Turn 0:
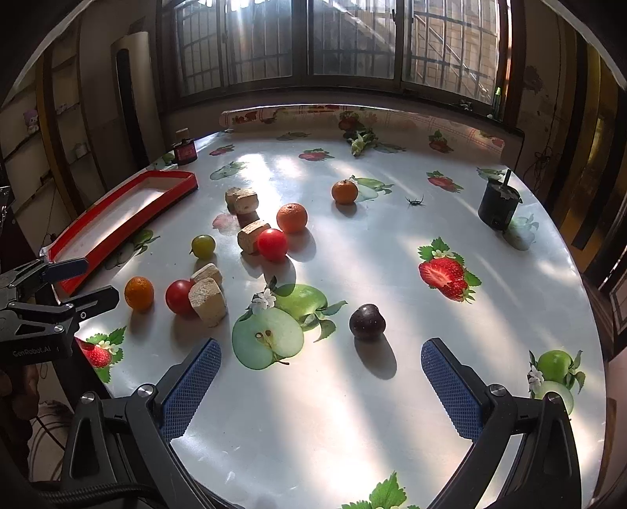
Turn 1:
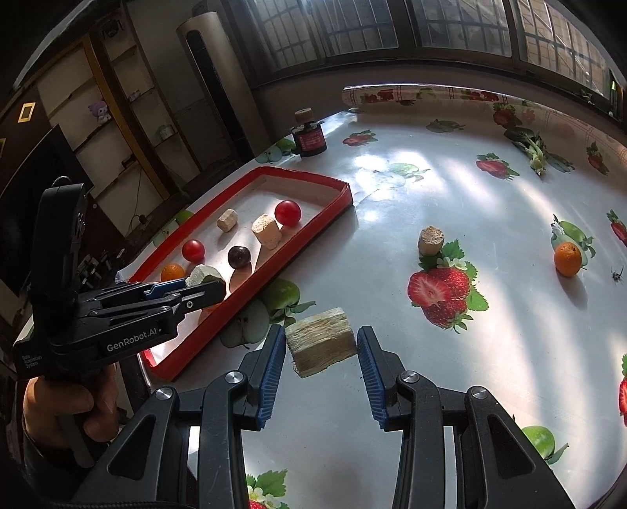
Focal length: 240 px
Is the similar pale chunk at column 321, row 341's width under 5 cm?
yes
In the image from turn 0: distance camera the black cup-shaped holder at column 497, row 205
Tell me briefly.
27.5 cm from the camera.
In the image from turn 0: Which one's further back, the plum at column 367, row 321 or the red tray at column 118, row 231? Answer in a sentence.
I'd go with the red tray.
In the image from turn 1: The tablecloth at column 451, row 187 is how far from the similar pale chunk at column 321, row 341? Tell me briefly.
Roughly 27.5 cm.
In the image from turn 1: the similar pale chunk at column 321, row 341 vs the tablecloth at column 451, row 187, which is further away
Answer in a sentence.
The tablecloth is the farther one.
